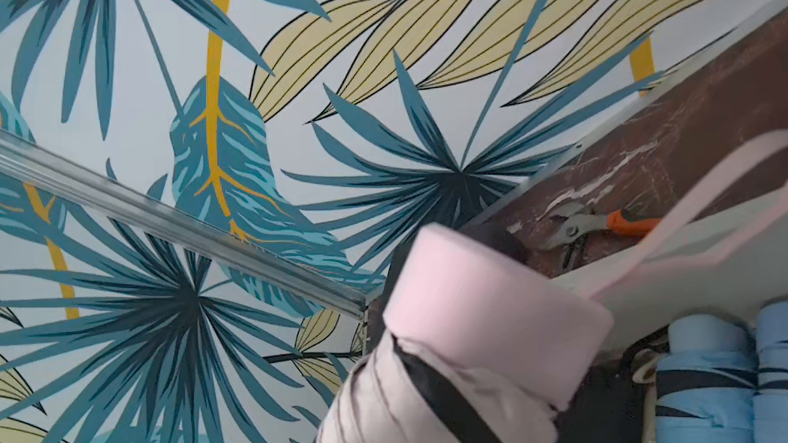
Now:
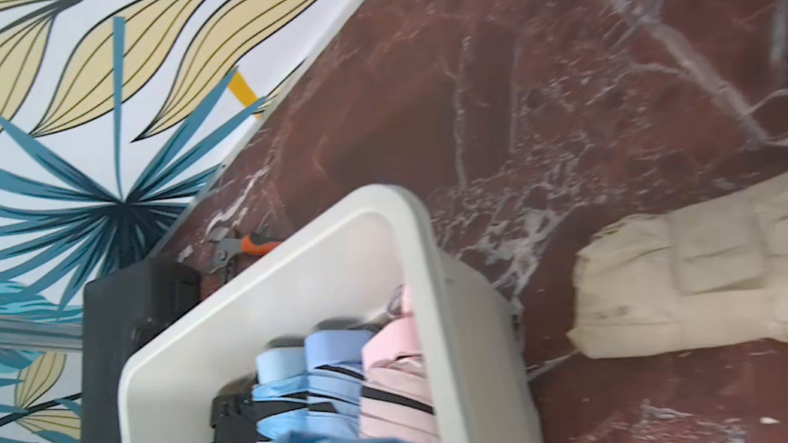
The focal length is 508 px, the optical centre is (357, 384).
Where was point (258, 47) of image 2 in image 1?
[686, 10]
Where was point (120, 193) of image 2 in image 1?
[463, 161]
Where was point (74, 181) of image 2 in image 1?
[429, 141]
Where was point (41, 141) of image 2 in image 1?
[423, 94]
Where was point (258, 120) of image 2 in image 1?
[644, 97]
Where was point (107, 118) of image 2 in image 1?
[492, 77]
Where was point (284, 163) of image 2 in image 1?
[683, 138]
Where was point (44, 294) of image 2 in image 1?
[346, 252]
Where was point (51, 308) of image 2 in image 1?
[345, 268]
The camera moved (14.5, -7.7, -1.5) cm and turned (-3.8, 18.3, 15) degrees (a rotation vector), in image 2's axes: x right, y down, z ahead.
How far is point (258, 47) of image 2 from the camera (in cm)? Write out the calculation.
In image 1: (686, 10)
Lens distortion: small, but non-square pixels can throw off triangulation
Depth ≈ 49.1 cm
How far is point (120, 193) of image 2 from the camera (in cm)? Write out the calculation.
In image 1: (463, 161)
Lens distortion: small, but non-square pixels can throw off triangulation
Depth ≈ 60.8 cm
